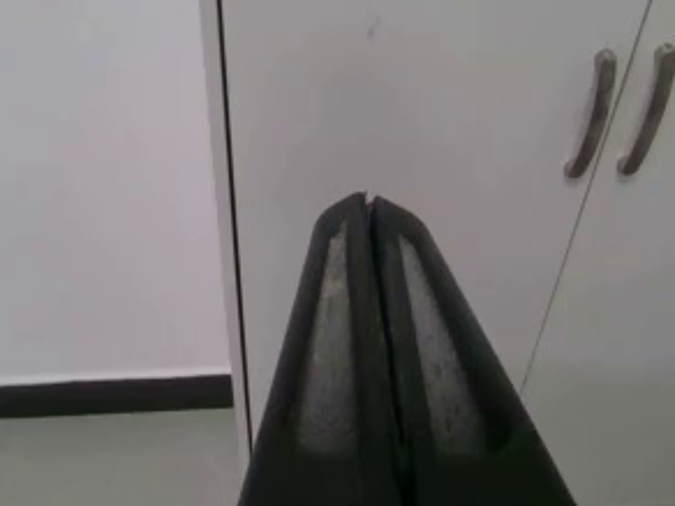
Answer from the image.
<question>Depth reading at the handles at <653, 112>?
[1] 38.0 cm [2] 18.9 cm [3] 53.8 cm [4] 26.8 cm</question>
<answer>3</answer>
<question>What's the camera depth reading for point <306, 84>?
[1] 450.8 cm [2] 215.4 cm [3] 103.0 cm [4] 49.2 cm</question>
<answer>4</answer>
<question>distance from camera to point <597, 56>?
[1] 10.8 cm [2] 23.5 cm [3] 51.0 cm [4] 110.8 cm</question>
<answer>3</answer>
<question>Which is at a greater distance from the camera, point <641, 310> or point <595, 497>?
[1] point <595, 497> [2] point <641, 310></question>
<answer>1</answer>
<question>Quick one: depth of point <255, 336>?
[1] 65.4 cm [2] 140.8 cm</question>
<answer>1</answer>
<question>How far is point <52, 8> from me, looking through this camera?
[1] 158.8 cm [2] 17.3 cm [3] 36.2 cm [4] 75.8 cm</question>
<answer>4</answer>
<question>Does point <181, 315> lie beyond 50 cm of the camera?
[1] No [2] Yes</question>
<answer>2</answer>
